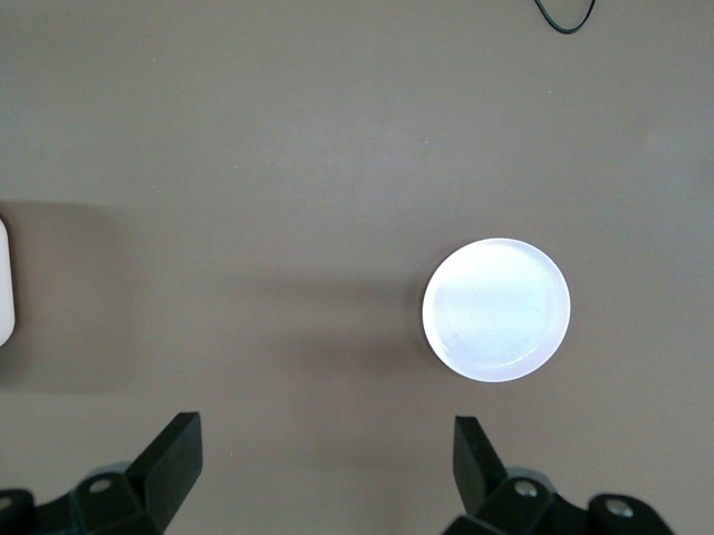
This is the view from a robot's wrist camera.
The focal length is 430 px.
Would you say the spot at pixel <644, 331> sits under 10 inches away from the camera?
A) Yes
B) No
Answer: B
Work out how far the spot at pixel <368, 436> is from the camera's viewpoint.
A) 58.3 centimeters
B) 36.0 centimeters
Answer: A
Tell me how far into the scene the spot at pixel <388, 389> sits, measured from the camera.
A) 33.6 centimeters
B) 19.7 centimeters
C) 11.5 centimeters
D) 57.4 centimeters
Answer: D
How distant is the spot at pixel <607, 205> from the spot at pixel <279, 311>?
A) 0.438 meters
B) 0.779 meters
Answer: A
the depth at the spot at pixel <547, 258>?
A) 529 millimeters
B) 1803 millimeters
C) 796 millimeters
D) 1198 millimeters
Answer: A
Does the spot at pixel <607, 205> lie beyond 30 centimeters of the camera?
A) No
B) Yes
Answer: B
